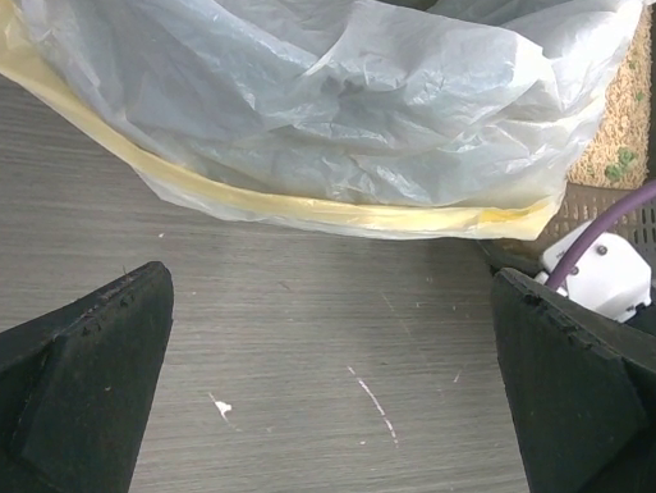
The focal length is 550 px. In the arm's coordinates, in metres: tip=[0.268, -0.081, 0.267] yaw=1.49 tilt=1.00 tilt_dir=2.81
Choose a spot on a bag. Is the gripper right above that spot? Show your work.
Bag: pixel (313, 110)
Where the gripper would land: (199, 261)
Gap right in the image: about -0.006 m (as if seen from straight overhead; perspective puts the point's pixel right of the landing spot)
Gap up in the image: about 0.043 m
Image right, in the arm's axes = (cos(yaw), sin(yaw)) = (cos(1.49), sin(1.49)) = (0.081, 0.997)
Image up, in the arm's axes = (-sin(yaw), cos(yaw)) = (-0.997, 0.081)
Move = gap right * image right + gap up * image up = -0.006 * (0.081, 0.997) + 0.043 * (-0.997, 0.081) = (-0.043, -0.002) m
New position = tip + move = (0.268, -0.081) + (-0.043, -0.002) = (0.225, -0.083) m
Distance to move = sqrt((-0.043)^2 + (-0.002)^2) = 0.043 m
Lined up (within 0.02 m)? 0.043 >= 0.02, so no
